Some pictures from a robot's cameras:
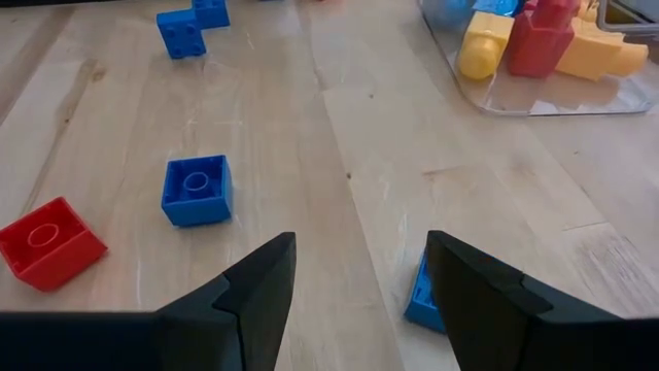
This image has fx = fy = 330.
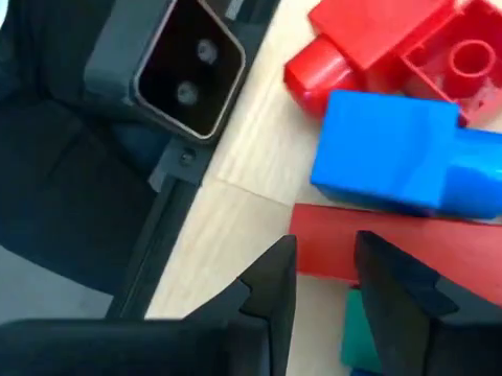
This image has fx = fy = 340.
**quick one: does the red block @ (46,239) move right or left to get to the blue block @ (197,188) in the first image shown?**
right

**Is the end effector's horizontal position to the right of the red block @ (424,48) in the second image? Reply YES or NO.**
NO

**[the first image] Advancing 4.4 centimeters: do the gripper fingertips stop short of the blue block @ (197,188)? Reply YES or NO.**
YES

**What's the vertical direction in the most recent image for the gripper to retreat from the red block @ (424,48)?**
down

